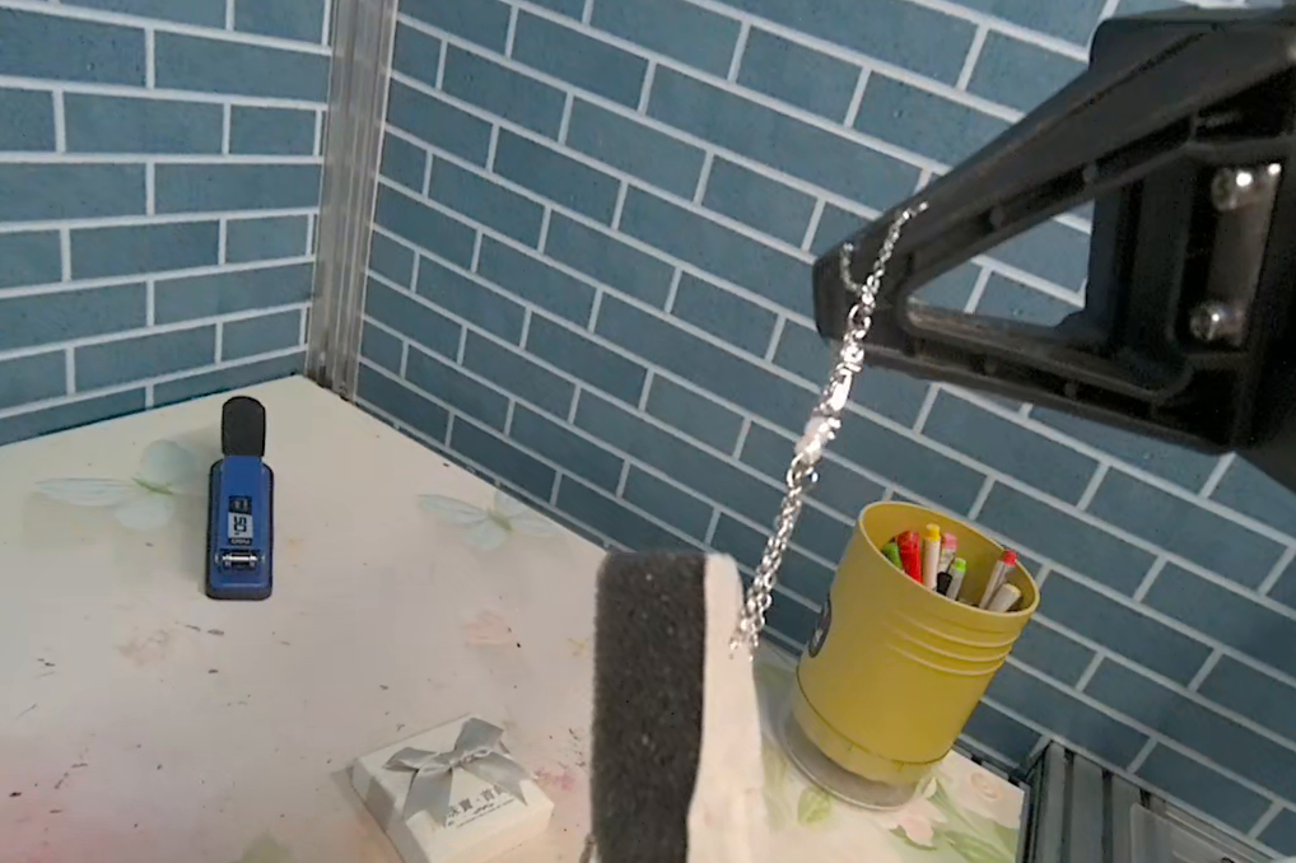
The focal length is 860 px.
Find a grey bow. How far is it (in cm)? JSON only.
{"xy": [479, 754], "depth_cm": 45.1}
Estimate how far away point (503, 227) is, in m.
0.725
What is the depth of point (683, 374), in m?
0.701
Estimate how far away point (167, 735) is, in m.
0.428
